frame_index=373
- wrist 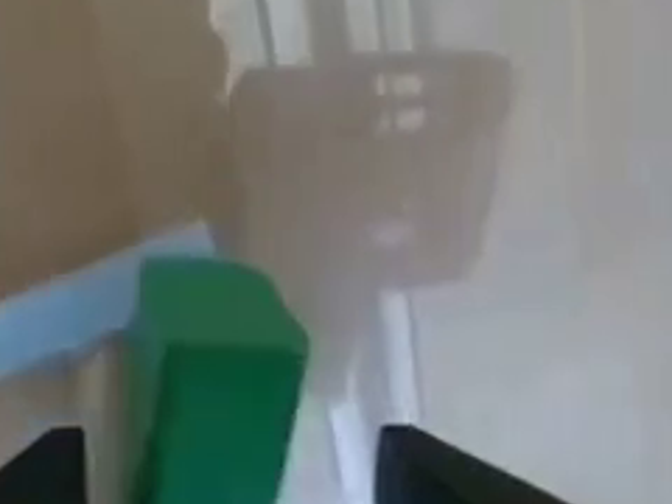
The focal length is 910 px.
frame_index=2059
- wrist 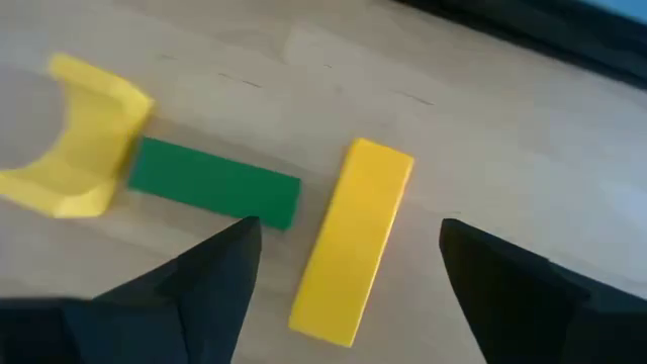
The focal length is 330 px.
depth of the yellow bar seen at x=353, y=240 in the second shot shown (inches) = 5.6
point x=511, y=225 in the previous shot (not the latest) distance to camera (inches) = 4.5
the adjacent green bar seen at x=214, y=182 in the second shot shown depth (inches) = 5.7
